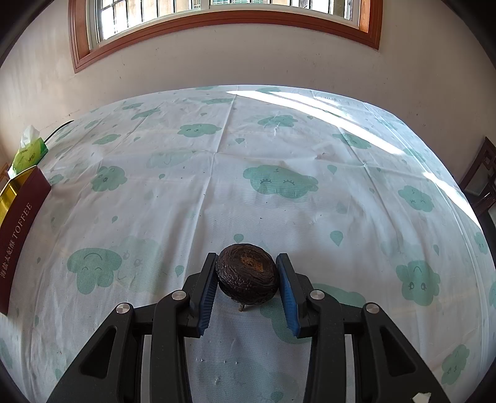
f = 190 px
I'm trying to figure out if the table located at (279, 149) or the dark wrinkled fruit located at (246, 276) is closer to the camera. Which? the dark wrinkled fruit
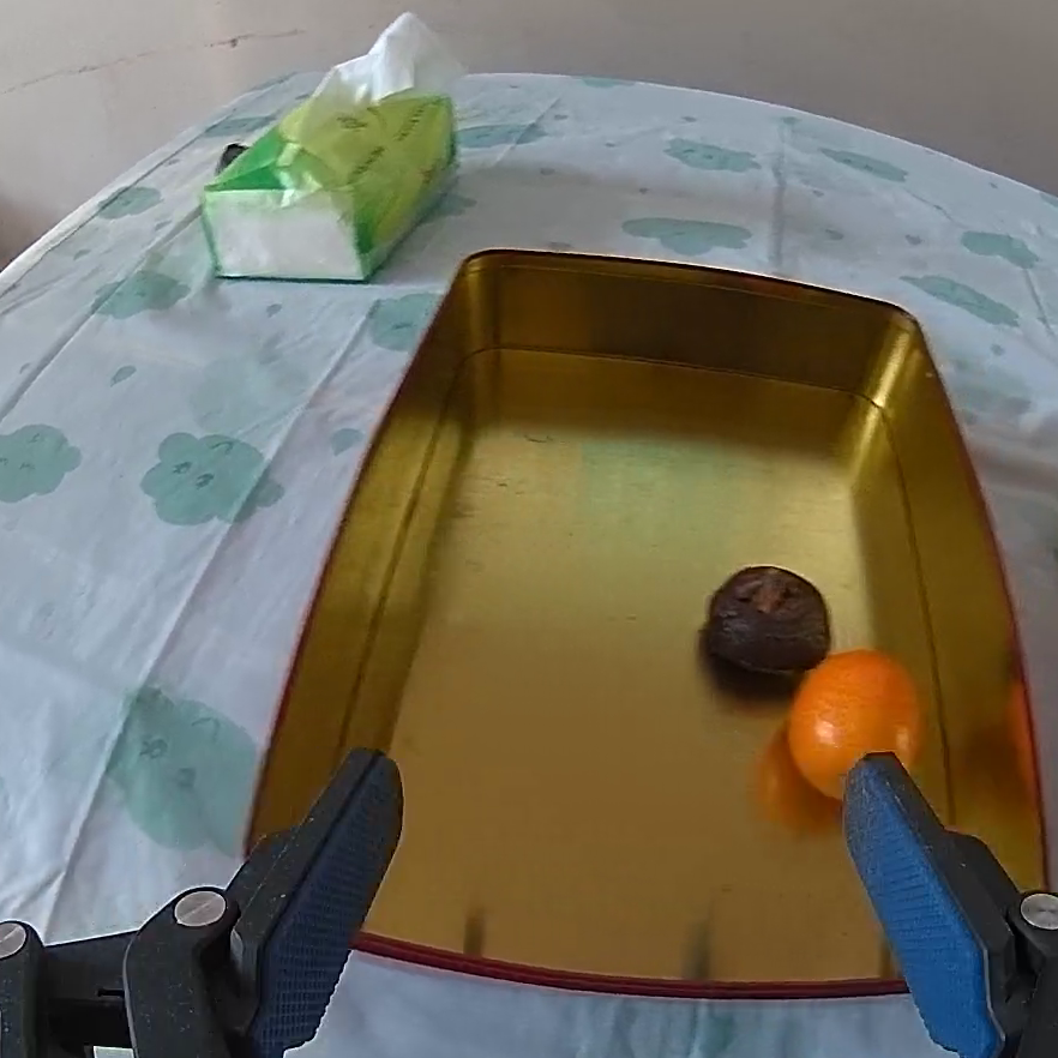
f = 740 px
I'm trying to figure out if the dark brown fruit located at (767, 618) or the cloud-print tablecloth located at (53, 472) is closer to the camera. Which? the dark brown fruit
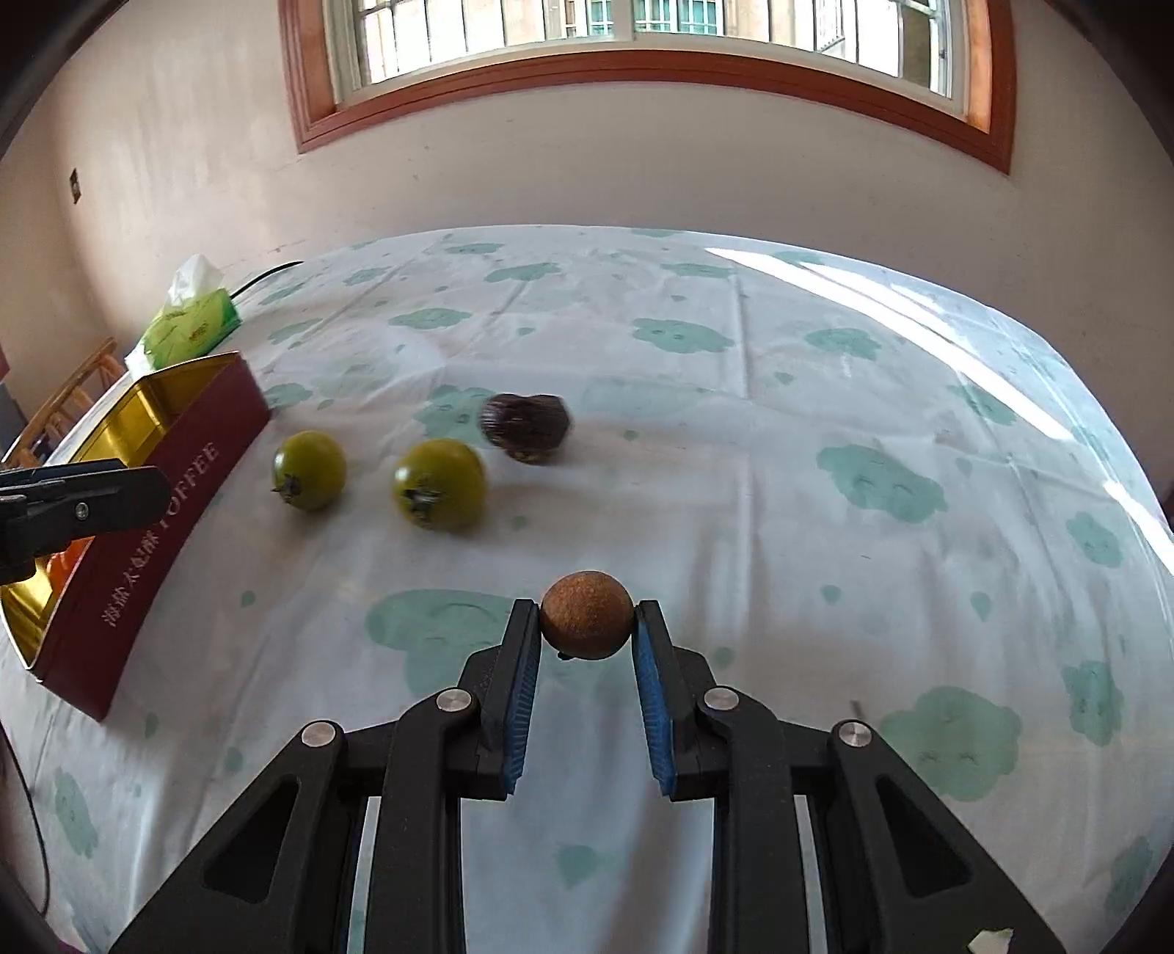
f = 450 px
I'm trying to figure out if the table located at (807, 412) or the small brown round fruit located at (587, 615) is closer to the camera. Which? the small brown round fruit
